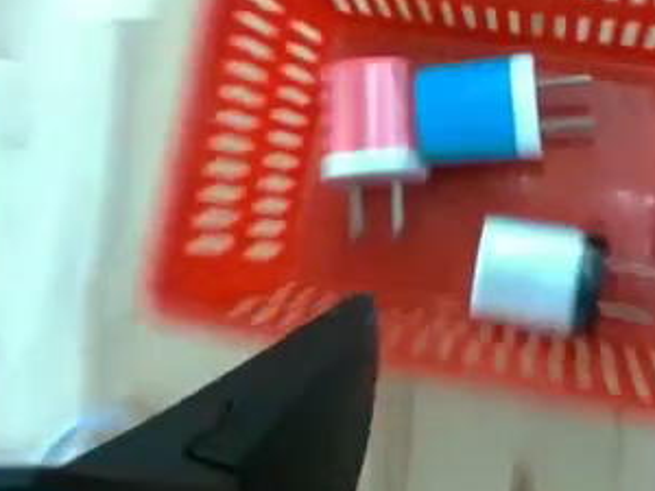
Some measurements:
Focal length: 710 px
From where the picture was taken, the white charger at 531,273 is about 18.5 cm away.
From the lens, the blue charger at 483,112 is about 19.1 cm away.
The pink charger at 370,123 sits 20.2 cm from the camera.
